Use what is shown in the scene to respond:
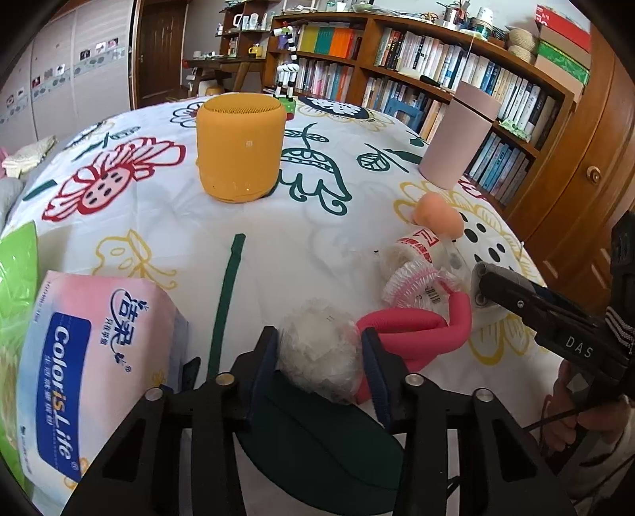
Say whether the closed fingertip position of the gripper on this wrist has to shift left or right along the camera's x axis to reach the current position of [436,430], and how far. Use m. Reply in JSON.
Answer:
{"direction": "right", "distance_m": 0.033}

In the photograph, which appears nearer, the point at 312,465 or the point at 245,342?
the point at 312,465

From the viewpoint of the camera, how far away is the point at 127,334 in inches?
2.84

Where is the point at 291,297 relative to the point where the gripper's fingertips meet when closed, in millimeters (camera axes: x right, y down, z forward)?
(-17, -17, 22)

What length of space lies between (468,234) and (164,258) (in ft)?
0.99

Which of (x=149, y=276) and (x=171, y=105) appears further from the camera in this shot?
(x=171, y=105)

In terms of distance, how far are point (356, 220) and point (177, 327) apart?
16.5 cm

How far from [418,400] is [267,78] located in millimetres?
1771

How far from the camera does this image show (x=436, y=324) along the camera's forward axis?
132 mm

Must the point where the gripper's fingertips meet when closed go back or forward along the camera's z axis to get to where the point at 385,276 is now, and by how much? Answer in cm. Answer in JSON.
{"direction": "forward", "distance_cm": 4.2}

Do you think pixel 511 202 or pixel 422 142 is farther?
pixel 511 202

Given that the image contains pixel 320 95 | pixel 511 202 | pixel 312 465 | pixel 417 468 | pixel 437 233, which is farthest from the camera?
pixel 320 95

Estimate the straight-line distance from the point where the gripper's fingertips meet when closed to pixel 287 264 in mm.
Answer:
57

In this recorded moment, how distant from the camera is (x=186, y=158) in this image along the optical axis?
22.3 centimetres

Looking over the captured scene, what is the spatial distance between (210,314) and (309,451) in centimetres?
9.5

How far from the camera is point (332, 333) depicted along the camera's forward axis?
11.1 centimetres

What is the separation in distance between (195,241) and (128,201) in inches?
3.82

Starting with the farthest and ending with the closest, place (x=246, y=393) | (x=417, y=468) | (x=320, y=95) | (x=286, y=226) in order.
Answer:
(x=320, y=95) > (x=286, y=226) > (x=246, y=393) > (x=417, y=468)

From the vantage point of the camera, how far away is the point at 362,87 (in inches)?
33.77

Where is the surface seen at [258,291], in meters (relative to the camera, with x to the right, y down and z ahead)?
(-0.038, 0.014, 0.150)

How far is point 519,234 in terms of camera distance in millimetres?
757

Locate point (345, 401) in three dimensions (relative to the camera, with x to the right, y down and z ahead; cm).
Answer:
(1.5, 7.0, 11.6)

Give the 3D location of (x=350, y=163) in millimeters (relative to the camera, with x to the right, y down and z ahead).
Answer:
(39, -129, 276)

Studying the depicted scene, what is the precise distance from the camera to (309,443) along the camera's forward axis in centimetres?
10.3

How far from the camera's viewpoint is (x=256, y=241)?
17.3 centimetres

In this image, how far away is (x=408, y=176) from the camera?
294mm

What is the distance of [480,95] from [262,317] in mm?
332
